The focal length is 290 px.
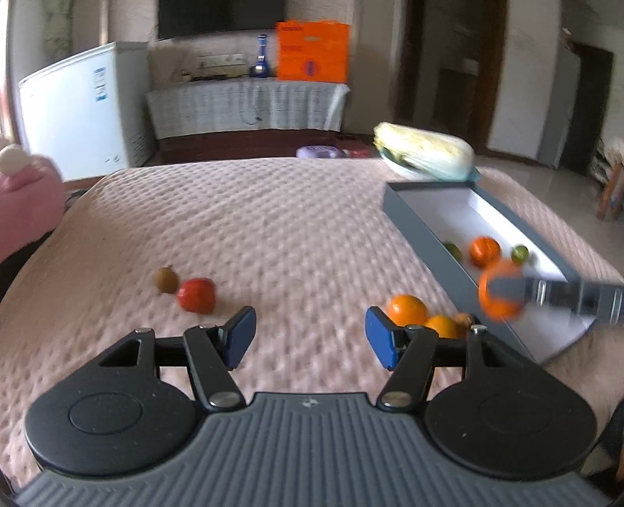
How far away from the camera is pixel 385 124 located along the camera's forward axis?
53.4 centimetres

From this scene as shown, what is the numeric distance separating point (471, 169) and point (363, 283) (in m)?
0.373

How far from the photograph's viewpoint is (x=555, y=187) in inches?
80.33

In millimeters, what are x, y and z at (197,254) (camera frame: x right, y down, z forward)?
(-128, 11, 310)

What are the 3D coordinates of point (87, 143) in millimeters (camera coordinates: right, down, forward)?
(-1357, -614, 1304)

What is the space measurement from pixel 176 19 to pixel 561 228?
2.287 m

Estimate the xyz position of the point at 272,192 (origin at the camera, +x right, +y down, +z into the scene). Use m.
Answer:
(-0.059, -0.080, 0.437)

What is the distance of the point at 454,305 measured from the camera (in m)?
0.261

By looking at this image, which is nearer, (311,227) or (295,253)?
(295,253)

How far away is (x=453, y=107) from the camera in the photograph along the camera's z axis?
272.6 centimetres

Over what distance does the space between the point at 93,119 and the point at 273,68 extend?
121.8 cm

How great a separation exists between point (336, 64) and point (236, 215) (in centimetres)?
149.6

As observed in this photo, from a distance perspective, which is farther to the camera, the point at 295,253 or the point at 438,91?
the point at 438,91

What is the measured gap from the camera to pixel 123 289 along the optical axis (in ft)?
0.837

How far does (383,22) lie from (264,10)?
0.847 metres

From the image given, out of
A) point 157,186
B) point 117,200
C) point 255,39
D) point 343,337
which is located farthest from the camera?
point 255,39

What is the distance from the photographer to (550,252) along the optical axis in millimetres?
280

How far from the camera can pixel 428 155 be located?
0.484 metres

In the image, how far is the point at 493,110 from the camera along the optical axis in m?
2.027

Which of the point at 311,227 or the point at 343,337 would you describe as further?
the point at 311,227

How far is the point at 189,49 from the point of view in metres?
1.602

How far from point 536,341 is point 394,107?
2184 mm

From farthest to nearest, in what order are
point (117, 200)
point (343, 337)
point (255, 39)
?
point (255, 39) > point (117, 200) > point (343, 337)
